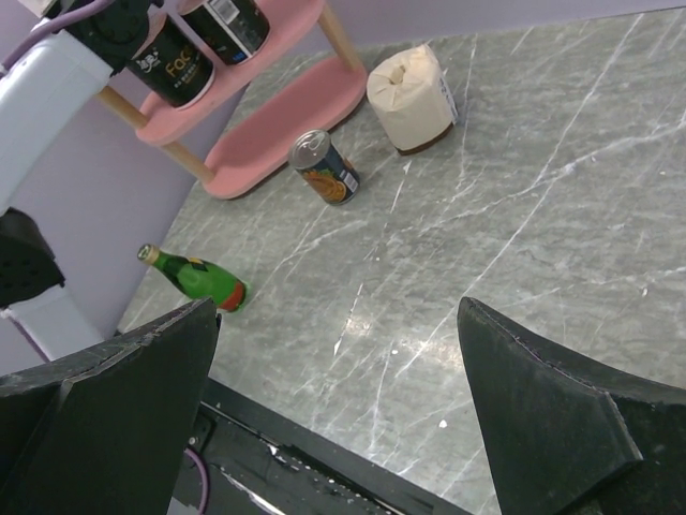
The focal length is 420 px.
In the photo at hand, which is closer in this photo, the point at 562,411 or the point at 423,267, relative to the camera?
the point at 562,411

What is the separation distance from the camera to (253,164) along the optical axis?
818mm

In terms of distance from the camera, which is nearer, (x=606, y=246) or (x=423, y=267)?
(x=606, y=246)

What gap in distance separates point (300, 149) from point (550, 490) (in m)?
0.607

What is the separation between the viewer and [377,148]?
722 mm

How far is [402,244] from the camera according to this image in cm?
61.6

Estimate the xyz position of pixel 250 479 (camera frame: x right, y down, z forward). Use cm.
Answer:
(-13.7, 30.3, 56.6)

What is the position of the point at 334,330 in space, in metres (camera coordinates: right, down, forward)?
(-0.023, 0.108, 0.606)

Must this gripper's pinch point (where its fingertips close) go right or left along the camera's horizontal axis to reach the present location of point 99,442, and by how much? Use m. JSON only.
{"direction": "left", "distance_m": 0.043}

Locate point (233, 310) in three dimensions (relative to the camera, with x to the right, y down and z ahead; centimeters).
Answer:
(-19.7, 9.2, 70.2)

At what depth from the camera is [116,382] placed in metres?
0.086

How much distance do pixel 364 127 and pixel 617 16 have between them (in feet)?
1.363

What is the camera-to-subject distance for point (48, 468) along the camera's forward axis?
6.8 cm

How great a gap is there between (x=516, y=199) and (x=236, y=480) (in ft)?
1.772

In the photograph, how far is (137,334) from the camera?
103mm

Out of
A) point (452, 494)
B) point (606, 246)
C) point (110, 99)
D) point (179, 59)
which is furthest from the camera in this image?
point (110, 99)

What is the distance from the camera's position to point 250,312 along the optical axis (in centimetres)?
69.4

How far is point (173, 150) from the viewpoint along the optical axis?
0.773m

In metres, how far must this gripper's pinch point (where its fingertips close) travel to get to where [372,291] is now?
0.459

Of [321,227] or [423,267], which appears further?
[321,227]

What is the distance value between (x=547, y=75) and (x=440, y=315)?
0.402 m

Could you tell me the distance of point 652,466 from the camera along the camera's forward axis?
5.6 cm

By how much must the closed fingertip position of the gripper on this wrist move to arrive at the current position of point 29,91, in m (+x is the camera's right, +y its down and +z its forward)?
(-0.264, -0.155, 0.199)

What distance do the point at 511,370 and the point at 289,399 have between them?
0.539 metres

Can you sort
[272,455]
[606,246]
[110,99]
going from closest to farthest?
1. [606,246]
2. [272,455]
3. [110,99]

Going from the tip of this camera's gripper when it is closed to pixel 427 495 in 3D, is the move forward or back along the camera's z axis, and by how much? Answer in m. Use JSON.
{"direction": "forward", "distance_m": 0.316}

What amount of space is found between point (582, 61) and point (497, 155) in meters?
0.188
